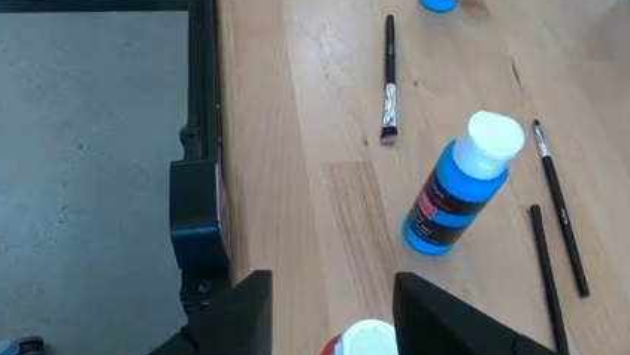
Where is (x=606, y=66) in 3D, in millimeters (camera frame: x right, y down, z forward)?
(246, -93, 427)

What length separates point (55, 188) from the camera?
1244 mm

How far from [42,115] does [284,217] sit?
1.328 m

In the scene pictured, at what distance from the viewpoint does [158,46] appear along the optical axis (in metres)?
1.578

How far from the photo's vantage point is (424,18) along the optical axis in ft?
1.428

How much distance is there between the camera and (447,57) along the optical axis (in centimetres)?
40.9

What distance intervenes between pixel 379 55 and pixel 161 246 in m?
0.939

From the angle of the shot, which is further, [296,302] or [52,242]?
[52,242]

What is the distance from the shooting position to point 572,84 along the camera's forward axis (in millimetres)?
408

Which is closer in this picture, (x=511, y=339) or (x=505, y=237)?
(x=511, y=339)

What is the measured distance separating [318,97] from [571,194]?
0.190 metres

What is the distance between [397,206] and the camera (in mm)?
320

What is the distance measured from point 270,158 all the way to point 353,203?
63 mm

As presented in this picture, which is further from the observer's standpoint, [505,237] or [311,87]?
[311,87]

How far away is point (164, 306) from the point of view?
1.107 m

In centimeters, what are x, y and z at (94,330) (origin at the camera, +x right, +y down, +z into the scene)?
(-49.9, 34.6, 105.6)

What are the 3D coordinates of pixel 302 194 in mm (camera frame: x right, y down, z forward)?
(-9, 11, 317)

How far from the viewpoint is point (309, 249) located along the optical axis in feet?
0.967

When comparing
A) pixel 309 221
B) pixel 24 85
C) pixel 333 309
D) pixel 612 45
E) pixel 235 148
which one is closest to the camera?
pixel 333 309

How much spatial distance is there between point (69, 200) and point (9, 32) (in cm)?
70.0

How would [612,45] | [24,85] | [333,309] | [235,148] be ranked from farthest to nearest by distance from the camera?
1. [24,85]
2. [612,45]
3. [235,148]
4. [333,309]

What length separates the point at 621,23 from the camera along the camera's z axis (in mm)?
464

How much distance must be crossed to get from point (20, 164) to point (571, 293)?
1.363 m
